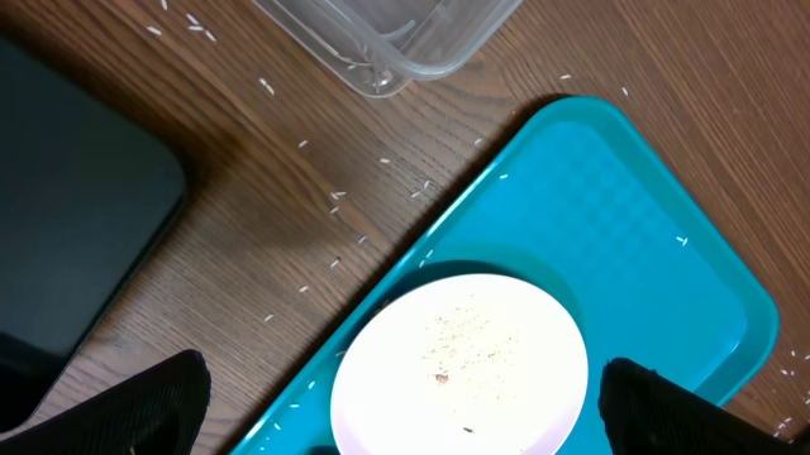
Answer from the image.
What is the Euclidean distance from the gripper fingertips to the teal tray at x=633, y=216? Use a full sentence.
The distance separating the teal tray at x=633, y=216 from the fingertips is 10.7 inches.
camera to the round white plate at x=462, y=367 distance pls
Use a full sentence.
In camera coordinates, the round white plate has a depth of 11.7 inches.
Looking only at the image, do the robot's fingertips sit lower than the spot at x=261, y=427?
No.
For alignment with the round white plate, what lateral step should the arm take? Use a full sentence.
Lining my fingers up with the round white plate takes a sideways move of 1.6 inches to the right.
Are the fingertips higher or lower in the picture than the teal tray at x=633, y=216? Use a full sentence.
In the picture, the fingertips appear lower than the teal tray at x=633, y=216.
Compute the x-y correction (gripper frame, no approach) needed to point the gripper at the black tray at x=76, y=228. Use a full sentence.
It's 7.4 inches to the left and 1.2 inches down in the gripper's frame.
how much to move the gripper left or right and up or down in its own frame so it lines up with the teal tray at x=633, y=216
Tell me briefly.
It's 6.6 inches to the right and 2.1 inches down.
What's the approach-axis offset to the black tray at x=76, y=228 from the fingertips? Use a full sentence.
The fingertips would draw even with the black tray at x=76, y=228 after a forward move of 5.4 inches.
